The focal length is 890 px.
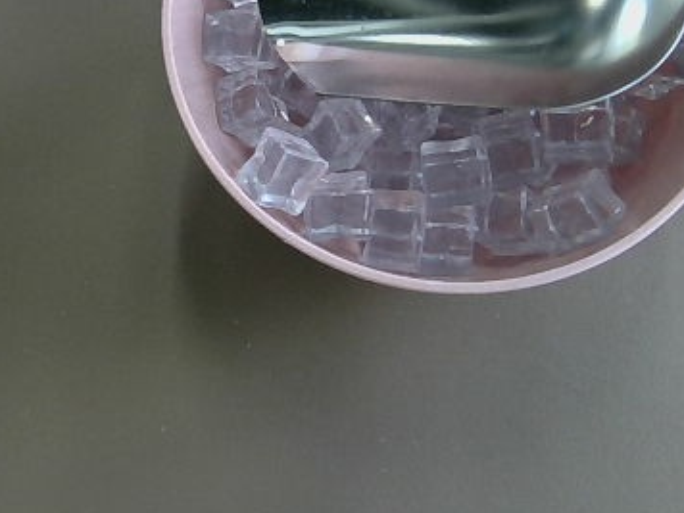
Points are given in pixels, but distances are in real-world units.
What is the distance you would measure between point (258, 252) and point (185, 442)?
0.279 ft

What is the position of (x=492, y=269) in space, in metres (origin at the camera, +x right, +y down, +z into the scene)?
(0.054, 0.005, 0.329)

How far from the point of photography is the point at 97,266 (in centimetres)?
38.0

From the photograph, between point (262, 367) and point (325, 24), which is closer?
point (325, 24)

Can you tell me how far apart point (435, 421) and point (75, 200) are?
0.595ft

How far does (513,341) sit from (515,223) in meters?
0.063

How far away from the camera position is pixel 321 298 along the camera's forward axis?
37.9cm

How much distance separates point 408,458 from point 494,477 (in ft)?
0.113

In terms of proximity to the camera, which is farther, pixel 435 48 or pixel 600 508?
pixel 600 508

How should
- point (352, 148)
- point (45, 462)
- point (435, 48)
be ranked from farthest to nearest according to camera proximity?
1. point (45, 462)
2. point (352, 148)
3. point (435, 48)

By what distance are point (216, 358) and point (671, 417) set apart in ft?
0.606

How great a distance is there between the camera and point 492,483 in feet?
1.200

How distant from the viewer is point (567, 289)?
0.382 m

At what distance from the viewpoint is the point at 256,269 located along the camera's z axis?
1.251 ft

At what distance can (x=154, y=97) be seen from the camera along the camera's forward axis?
39.7 cm

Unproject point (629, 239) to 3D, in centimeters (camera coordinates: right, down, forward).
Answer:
(9.1, -0.6, 29.5)

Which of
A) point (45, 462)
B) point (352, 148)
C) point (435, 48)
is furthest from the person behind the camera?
point (45, 462)

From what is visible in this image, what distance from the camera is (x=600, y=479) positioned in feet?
1.204

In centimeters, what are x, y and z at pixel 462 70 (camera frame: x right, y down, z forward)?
(4.1, -6.5, 31.0)

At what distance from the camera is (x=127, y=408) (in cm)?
36.9

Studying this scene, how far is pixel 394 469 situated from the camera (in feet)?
1.201

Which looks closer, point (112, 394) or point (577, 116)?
point (577, 116)

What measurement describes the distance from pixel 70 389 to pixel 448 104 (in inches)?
7.66
